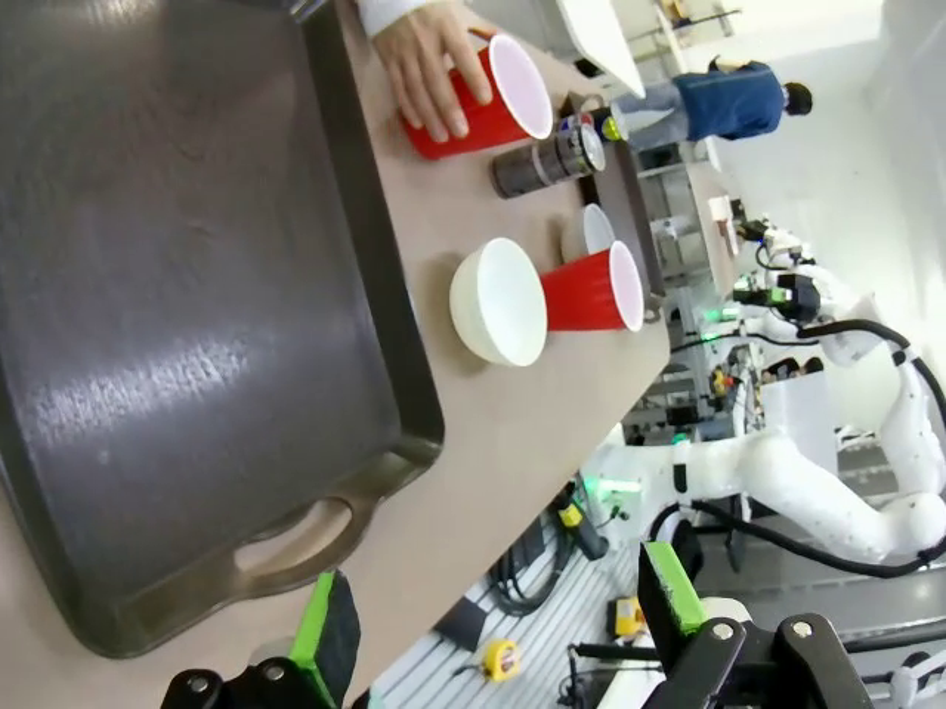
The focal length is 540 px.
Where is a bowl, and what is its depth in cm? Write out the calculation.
Position in the image: (497, 299)
Edge pixels: (492, 240), (502, 363)
Size in pixels = sqrt((502 - 492)^2 + (363 - 240)^2) = 123 px
Actual size ≈ 10.4 cm
Depth = focal length * actual size / size in pixels = 540 * 10.4 / 123 = 45.7 cm
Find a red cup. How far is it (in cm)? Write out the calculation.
Position in the image: (596, 291)
Edge pixels: (587, 257), (599, 330)
Size in pixels = sqrt((599 - 587)^2 + (330 - 257)^2) = 74 px
Actual size ≈ 7.5 cm
Depth = focal length * actual size / size in pixels = 540 * 7.5 / 74 = 54.7 cm
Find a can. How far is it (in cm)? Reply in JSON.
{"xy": [566, 155], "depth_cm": 49.9}
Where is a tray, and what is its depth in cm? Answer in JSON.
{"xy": [215, 358], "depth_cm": 28.0}
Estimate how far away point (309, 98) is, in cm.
35.1
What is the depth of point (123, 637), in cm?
19.5
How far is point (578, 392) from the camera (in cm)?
65.5
